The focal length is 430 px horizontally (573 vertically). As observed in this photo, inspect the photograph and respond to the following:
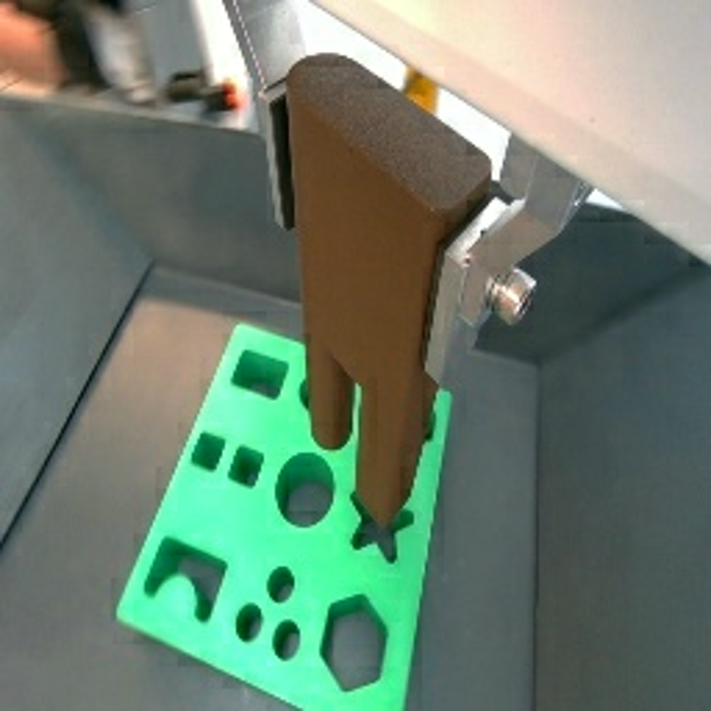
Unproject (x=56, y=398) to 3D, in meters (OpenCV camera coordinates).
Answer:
(-0.314, 0.035, 0.464)

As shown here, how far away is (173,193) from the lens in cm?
49.4

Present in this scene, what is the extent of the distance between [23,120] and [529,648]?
2.134 ft

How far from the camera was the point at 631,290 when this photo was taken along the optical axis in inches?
16.27

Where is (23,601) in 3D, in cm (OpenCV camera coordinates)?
(-29.7, 17.0, 39.4)

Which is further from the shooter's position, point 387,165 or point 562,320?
point 562,320

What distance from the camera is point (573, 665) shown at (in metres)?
0.336

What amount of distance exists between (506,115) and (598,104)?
1.5 centimetres

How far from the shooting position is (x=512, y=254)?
0.099 metres

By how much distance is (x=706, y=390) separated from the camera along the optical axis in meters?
0.342

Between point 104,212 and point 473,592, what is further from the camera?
point 104,212

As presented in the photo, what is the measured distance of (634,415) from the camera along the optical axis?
379 millimetres

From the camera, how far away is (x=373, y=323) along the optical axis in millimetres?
137

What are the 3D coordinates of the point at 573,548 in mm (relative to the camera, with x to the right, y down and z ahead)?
(197, 126, 374)

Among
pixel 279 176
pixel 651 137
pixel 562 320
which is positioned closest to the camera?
pixel 651 137

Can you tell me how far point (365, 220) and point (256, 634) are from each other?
1.086ft

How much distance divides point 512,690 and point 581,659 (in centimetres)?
6.0

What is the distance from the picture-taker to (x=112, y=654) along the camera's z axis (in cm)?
37.5

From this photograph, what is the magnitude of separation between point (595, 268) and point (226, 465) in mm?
376

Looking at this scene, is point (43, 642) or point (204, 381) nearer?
point (43, 642)

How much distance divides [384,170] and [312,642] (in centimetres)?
30.2

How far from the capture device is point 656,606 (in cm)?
31.0

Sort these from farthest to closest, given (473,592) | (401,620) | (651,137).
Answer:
(473,592) → (401,620) → (651,137)
